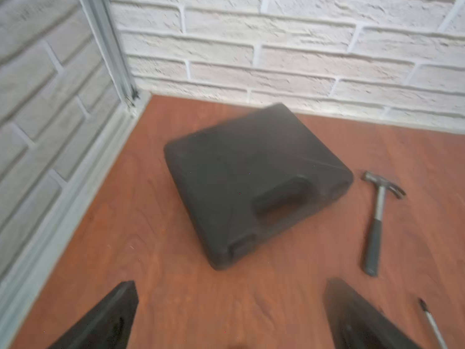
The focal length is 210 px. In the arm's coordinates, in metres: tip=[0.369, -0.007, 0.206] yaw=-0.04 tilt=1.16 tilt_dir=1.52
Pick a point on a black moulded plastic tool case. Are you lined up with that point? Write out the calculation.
Black moulded plastic tool case: at (248, 181)
Where the gripper would land if lowered straight down: (228, 324)
Gap right in the image ≈ 0.024 m
Gap up in the image ≈ 0.143 m
Image right, in the arm's axes = (cos(yaw), sin(yaw)) = (cos(-0.04), sin(-0.04)) = (0.999, -0.040)
Image up, in the arm's axes = (-sin(yaw), cos(yaw)) = (0.040, 0.999)
Move = gap right · image right + gap up · image up = 0.024 · (0.999, -0.040) + 0.143 · (0.040, 0.999) = (0.030, 0.142) m
Goal = tip + move = (0.369, -0.007) + (0.030, 0.142) = (0.399, 0.135) m
Distance to move = √(0.030² + 0.142²) = 0.145 m
Lined up (within 0.02 m)? 0.145 ≥ 0.02, so no
